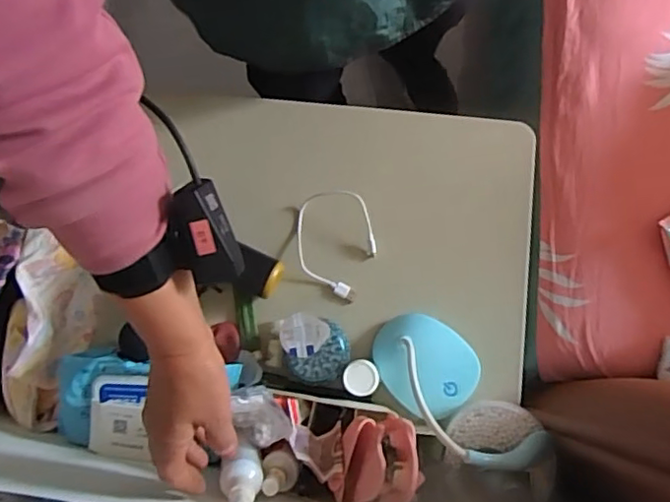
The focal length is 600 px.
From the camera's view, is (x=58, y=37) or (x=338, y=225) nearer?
(x=58, y=37)

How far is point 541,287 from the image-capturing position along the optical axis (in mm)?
697

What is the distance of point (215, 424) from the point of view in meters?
0.472

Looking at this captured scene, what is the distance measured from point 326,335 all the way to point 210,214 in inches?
10.87

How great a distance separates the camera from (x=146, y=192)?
0.390m

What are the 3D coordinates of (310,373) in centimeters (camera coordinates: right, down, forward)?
(-2.6, 13.0, 64.7)

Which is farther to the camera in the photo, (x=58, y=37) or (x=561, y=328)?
(x=561, y=328)

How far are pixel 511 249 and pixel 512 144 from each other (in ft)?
0.426

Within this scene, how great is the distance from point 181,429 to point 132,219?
0.177 meters

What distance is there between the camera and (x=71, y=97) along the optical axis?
0.333 metres

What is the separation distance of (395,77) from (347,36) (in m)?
0.569

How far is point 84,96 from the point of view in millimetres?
339

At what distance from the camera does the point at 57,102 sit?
0.327 m

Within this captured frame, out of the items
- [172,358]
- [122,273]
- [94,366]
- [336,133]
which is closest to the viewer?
[122,273]

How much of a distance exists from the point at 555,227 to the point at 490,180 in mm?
96

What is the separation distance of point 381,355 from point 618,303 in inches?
10.62

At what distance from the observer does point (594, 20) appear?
73.1cm

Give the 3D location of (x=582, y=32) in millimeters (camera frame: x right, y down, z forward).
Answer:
(306, -270, 733)

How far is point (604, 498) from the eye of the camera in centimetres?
51.6

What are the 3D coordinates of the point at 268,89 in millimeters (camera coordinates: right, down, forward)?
(-95, -232, 852)

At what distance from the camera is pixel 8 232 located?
0.750m

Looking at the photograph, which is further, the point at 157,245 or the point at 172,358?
the point at 172,358

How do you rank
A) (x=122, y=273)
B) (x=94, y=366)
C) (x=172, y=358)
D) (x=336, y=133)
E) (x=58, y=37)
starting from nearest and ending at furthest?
1. (x=58, y=37)
2. (x=122, y=273)
3. (x=172, y=358)
4. (x=94, y=366)
5. (x=336, y=133)
